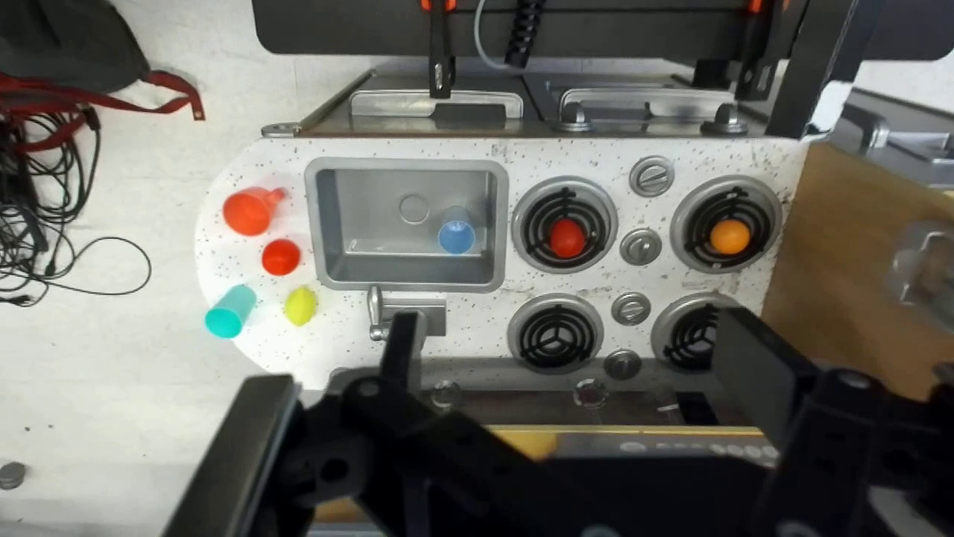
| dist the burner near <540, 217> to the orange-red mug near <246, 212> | 0.353 meters |
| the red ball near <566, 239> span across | 0.045 meters |
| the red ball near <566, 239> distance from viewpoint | 0.667 meters |
